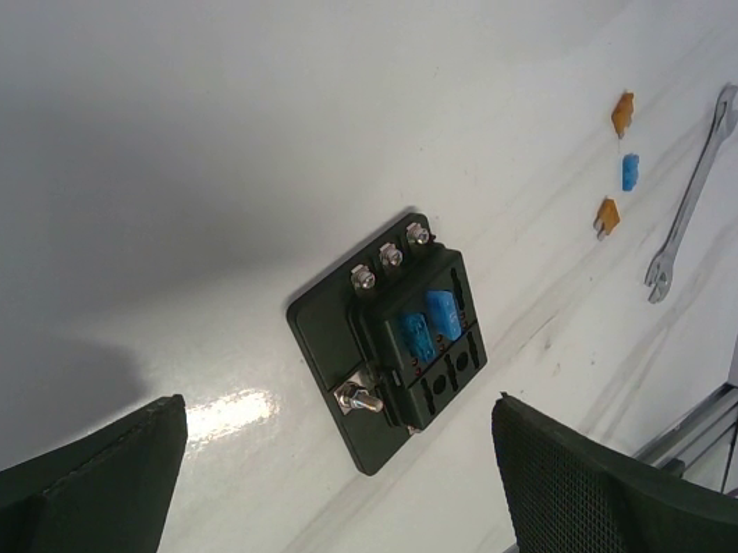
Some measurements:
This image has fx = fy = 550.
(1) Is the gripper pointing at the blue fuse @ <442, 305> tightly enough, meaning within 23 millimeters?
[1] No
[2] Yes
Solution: 1
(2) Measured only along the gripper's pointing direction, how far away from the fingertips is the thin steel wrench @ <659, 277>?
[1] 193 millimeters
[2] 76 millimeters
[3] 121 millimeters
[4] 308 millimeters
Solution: 1
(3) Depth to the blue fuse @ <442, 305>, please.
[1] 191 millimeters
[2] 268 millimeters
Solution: 1
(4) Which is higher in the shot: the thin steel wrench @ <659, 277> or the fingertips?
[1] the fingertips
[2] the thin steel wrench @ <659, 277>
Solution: 2
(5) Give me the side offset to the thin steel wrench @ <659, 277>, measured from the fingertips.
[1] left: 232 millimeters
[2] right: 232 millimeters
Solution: 2
